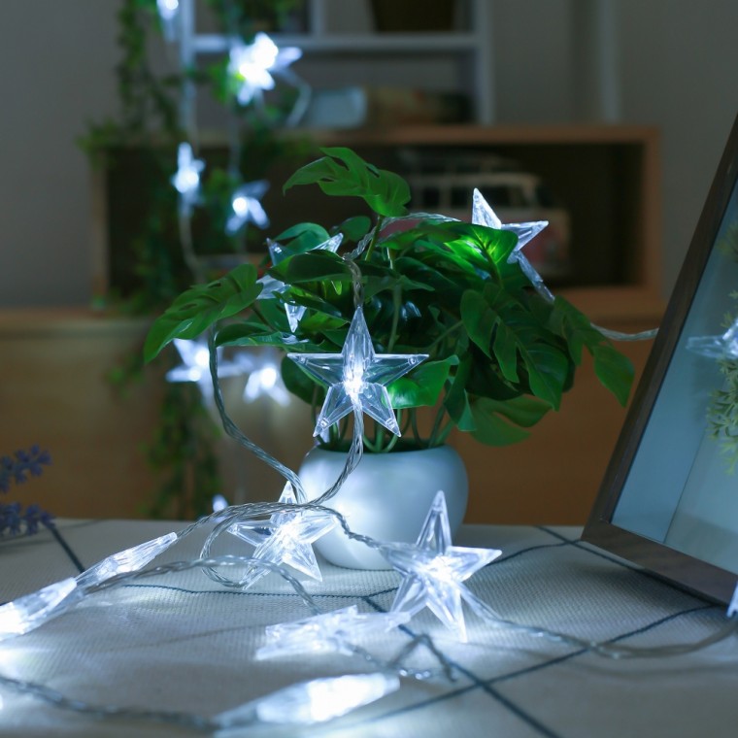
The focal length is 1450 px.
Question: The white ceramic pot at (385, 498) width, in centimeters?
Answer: That'd be about 7.3 cm.

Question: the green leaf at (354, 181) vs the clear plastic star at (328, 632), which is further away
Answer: The green leaf is the farther one.

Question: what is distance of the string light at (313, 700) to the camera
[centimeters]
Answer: The camera is 52.0 cm from the string light at (313, 700).

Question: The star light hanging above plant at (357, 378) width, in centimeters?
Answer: roughly 5.7 cm

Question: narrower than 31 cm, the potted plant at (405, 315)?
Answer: yes

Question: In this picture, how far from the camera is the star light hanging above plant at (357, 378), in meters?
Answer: The depth is 0.630 m.

